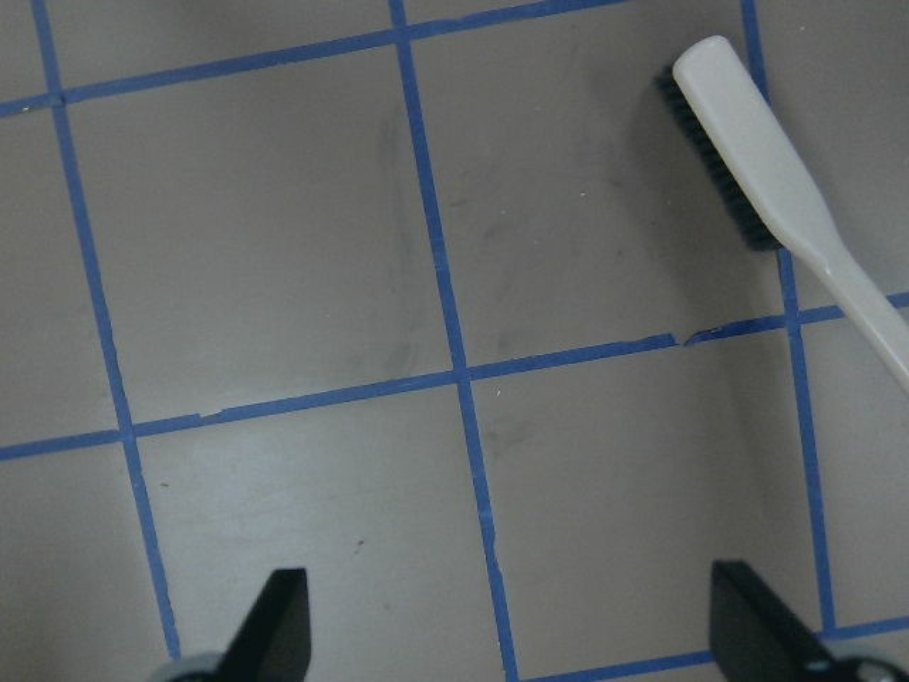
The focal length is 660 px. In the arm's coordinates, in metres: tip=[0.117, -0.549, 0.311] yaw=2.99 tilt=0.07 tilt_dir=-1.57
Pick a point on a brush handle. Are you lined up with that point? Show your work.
Brush handle: pixel (857, 294)
Spot straight below the gripper: (480, 410)
Gap right in the image ≈ 0.227 m
Gap up in the image ≈ 0.077 m
Image right, in the arm's axes = (cos(yaw), sin(yaw)) = (cos(2.99), sin(2.99)) = (-0.989, 0.151)
Image up, in the arm's axes = (-sin(yaw), cos(yaw)) = (-0.151, -0.989)
Move = gap right × image right + gap up × image up = 0.227 × (-0.989, 0.151) + 0.077 × (-0.151, -0.989) = (-0.236, -0.042) m
Goal = tip + move = (0.117, -0.549) + (-0.236, -0.042) = (-0.119, -0.591) m
Distance to move = √((-0.236)² + (-0.042)²) = 0.240 m
Lined up (within 0.02 m)? 0.240 ≥ 0.02, so no
